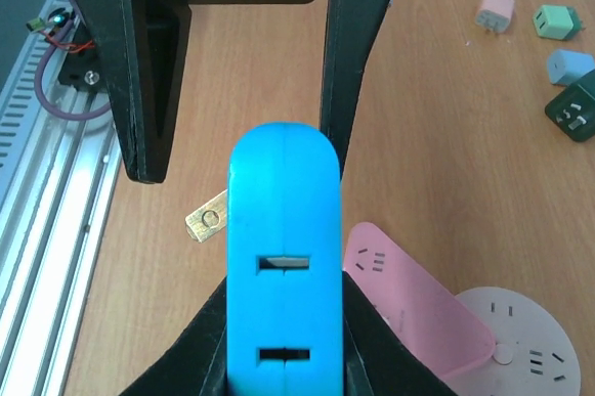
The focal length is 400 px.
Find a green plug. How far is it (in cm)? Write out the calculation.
Position in the image: (555, 22)
Opposite edges: (555, 39), (558, 5)
Span in the image = sqrt((558 - 555)^2 + (39 - 5)^2) = 34 px
True span ≈ 4.5 cm
Distance = focal length * true span / span in the image = 400 * 4.5 / 34 = 52.9 cm
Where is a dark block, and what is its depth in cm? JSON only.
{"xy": [584, 107], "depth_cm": 43.0}
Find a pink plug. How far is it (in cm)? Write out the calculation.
Position in the image: (494, 10)
Opposite edges: (479, 5), (511, 18)
Span in the image = sqrt((511 - 479)^2 + (18 - 5)^2) = 35 px
True span ≈ 4.3 cm
Distance = focal length * true span / span in the image = 400 * 4.3 / 35 = 49.1 cm
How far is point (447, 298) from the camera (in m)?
0.299
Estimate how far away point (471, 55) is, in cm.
50.9
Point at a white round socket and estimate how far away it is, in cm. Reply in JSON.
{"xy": [517, 343], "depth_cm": 29.8}
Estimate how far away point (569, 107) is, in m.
0.443
